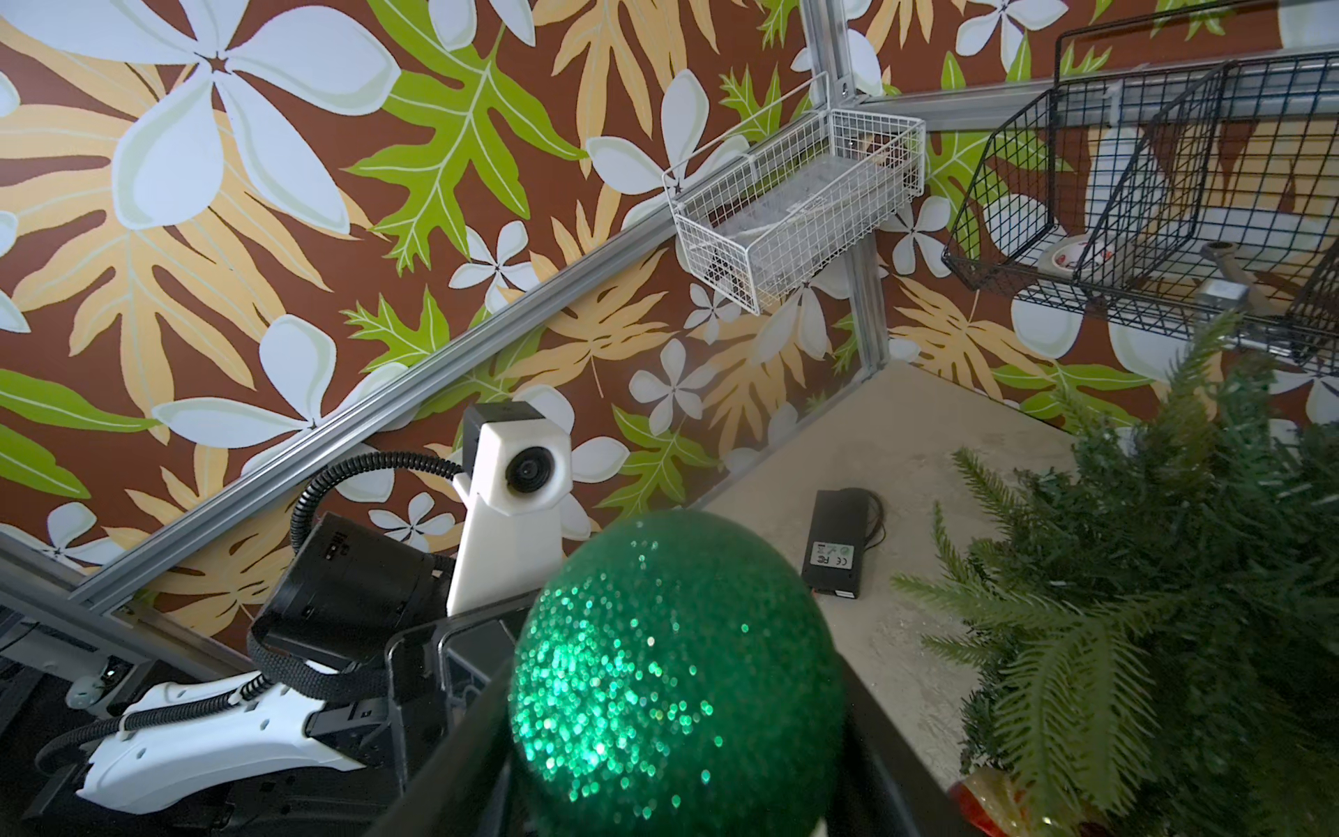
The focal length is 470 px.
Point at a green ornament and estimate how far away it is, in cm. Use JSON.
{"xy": [681, 702], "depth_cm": 6.2}
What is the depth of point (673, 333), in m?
0.689
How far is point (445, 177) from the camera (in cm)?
48.7
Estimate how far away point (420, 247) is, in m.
0.501
